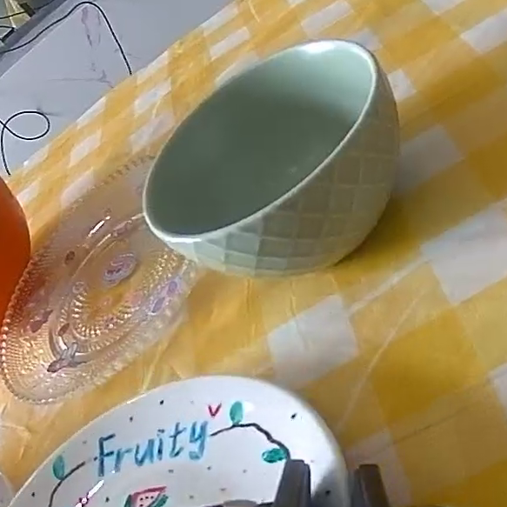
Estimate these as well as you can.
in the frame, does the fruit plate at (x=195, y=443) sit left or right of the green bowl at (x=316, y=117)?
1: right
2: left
2
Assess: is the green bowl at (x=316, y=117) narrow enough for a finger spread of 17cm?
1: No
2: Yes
2
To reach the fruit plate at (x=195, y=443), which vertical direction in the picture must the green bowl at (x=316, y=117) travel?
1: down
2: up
1
